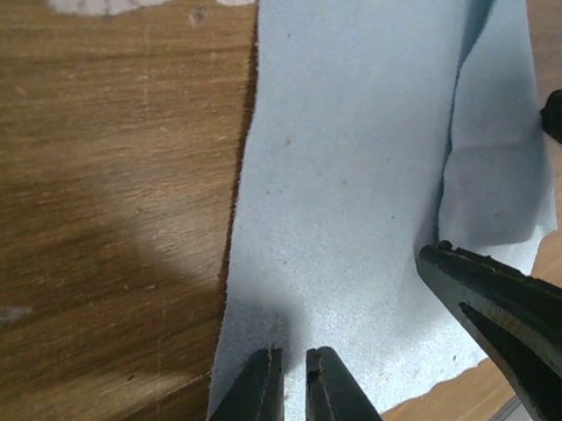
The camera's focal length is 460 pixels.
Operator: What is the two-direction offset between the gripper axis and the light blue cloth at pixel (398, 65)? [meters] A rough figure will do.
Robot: right: 0.02 meters, up: 0.06 meters
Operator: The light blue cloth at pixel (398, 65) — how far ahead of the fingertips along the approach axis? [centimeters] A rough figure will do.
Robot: 3 centimeters
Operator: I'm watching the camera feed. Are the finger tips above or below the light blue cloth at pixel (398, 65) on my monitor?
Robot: below
